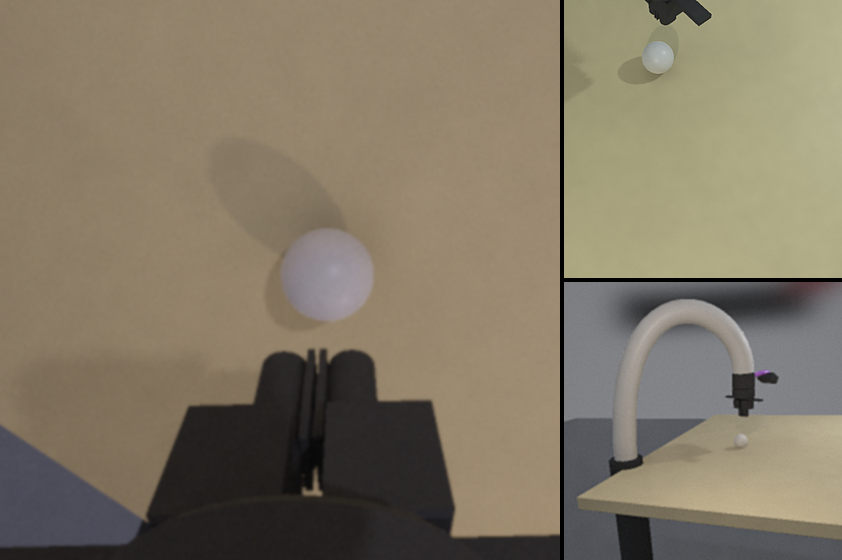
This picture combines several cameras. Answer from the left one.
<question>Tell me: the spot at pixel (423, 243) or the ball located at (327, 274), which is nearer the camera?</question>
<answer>the ball located at (327, 274)</answer>
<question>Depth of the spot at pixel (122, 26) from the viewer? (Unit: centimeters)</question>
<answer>roughly 17.0 cm</answer>
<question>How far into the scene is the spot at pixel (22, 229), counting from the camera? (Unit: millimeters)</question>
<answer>roughly 227 mm</answer>
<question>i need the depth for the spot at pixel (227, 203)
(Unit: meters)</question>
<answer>roughly 0.202 m</answer>
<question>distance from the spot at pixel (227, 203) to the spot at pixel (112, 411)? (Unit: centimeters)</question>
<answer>roughly 16.8 cm</answer>
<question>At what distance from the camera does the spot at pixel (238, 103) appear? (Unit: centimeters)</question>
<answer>roughly 17.7 cm</answer>
